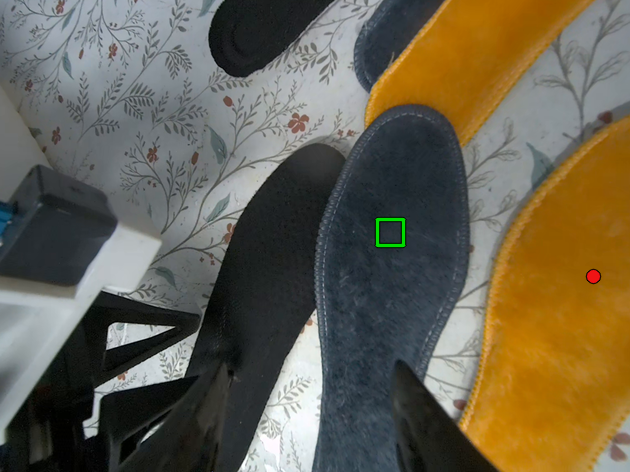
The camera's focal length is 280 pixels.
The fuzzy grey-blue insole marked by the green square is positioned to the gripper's right.
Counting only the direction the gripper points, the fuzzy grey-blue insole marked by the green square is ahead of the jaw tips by 3.1 inches.
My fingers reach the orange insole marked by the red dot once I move 5.2 inches to the right, 0.3 inches up and 1.7 inches forward.
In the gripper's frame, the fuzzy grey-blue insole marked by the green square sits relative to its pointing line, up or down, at 0.4 inches up.
